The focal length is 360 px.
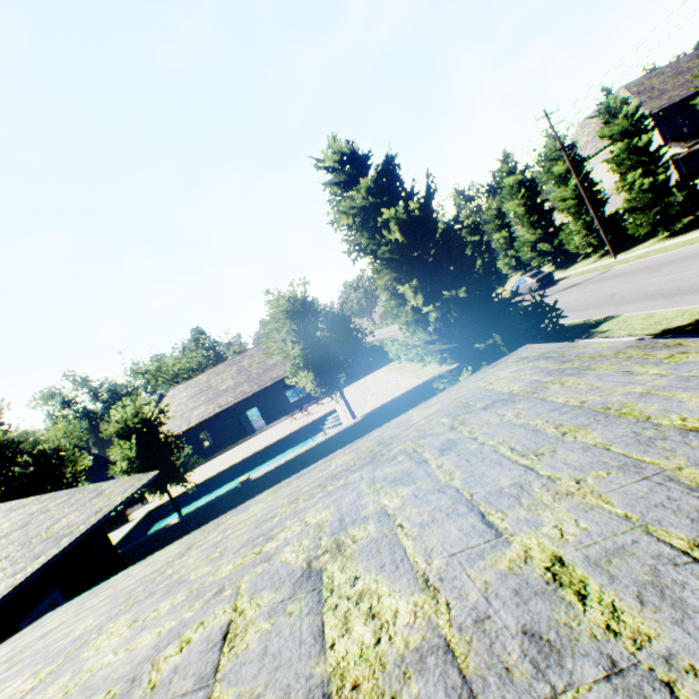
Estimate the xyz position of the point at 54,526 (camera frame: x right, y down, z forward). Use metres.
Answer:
(-6.02, 3.61, 7.44)

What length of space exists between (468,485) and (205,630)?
1.30m

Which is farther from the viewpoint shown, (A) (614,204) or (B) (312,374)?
(A) (614,204)

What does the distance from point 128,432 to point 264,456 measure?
36.7 ft

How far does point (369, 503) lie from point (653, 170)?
101ft

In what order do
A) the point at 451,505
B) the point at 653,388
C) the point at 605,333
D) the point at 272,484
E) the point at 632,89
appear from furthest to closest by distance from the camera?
1. the point at 632,89
2. the point at 272,484
3. the point at 605,333
4. the point at 653,388
5. the point at 451,505

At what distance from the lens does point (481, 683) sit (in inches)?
34.7

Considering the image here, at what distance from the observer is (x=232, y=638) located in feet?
4.21

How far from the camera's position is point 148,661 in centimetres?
131

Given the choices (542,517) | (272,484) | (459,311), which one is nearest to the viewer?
(542,517)

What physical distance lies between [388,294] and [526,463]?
10871 millimetres

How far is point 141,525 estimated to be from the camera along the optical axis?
2344 centimetres

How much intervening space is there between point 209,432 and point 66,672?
1412 inches

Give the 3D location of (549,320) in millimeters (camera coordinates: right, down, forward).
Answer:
(5887, -854, 10632)

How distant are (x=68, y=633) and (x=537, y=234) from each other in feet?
130

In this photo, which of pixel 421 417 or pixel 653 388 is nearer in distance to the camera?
pixel 653 388

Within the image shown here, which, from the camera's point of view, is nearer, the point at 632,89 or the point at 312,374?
the point at 312,374

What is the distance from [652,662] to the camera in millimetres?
816

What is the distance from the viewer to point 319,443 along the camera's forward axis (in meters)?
16.1

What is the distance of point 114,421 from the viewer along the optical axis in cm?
1569

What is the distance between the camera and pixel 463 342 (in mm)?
11001

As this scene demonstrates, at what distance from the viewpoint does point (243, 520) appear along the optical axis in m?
3.56

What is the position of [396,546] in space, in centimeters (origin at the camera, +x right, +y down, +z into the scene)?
(20, 83, 153)
